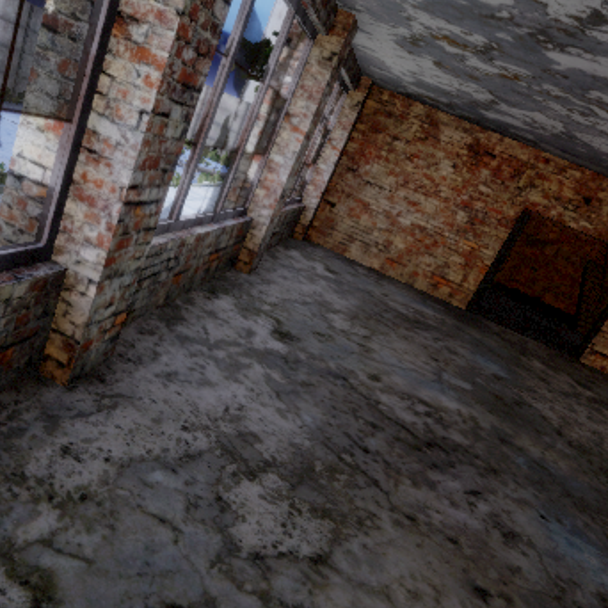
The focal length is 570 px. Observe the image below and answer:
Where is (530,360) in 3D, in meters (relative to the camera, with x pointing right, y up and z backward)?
(3.73, -1.01, -10.23)

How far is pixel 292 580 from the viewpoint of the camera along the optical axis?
2607 mm

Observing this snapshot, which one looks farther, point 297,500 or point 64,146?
point 297,500

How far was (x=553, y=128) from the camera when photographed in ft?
29.3

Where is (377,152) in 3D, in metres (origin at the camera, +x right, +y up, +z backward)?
(1.37, 2.96, -12.02)

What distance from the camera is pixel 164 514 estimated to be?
103 inches

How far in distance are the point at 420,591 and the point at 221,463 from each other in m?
1.26

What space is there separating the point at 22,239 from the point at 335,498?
240 centimetres

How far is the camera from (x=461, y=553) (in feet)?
11.5

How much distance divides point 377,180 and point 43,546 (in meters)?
10.9

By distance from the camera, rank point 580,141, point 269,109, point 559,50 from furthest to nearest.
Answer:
point 580,141
point 269,109
point 559,50

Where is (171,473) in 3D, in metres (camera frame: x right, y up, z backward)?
(-0.72, -0.92, -2.94)

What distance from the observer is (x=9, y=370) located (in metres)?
2.90

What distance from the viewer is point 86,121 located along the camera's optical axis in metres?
2.89

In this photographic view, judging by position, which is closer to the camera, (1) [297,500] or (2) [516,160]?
(1) [297,500]

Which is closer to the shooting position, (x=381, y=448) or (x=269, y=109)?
(x=381, y=448)

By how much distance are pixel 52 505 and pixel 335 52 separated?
20.1 ft

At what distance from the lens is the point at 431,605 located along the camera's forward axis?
2.91 metres

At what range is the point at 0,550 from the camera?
6.56ft

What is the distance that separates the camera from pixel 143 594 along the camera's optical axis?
2.13 metres

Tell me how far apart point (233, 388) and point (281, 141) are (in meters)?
3.97

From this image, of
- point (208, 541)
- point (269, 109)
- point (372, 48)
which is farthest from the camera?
point (372, 48)

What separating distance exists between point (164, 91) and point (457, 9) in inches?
133
